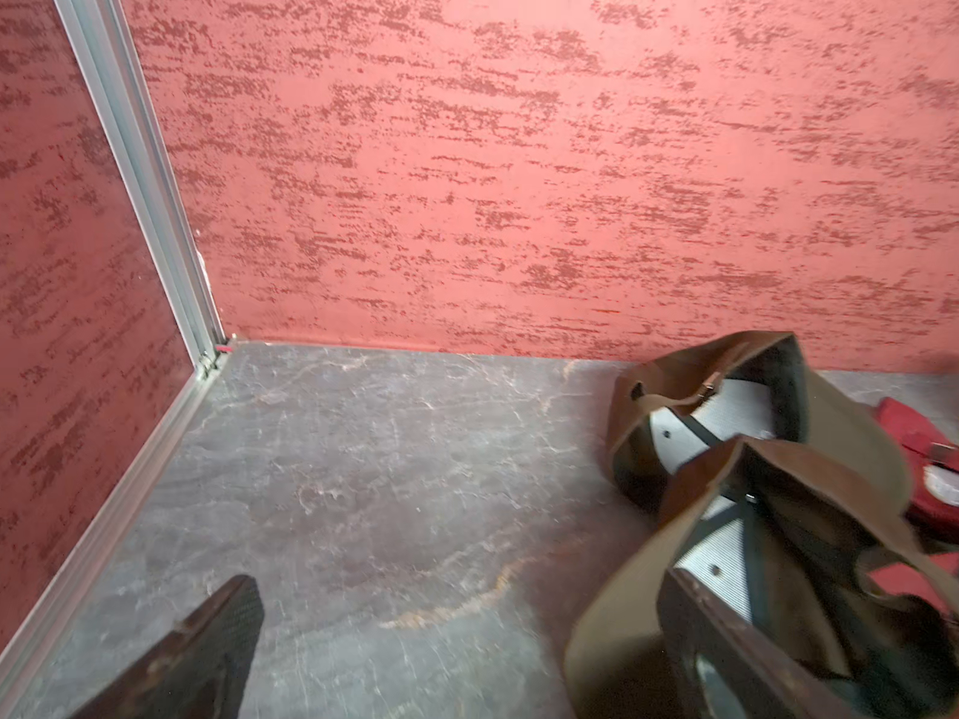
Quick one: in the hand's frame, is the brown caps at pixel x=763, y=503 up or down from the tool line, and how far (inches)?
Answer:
In the tool frame, the vertical correction needed to align with the brown caps at pixel x=763, y=503 is 6.5 in down.
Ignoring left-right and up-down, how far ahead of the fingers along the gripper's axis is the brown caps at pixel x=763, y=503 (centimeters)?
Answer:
It's 19.1 cm.
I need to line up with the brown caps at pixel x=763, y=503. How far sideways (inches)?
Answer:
For the brown caps at pixel x=763, y=503: 10.0 in to the right.
